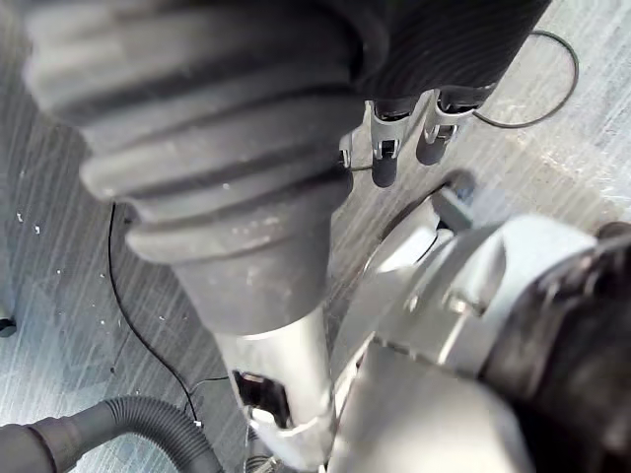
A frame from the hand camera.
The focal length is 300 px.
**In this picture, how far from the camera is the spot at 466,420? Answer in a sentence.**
That's 7.8cm.

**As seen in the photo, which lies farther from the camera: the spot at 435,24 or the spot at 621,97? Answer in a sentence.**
The spot at 621,97 is further away.

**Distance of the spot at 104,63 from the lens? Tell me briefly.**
Looks like 3.9cm.

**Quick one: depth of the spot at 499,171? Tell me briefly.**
Looks like 56.1cm.

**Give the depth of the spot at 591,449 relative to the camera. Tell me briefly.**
6.6cm, roughly.

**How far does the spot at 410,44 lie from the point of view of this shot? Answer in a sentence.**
I'd estimate 7.2cm.

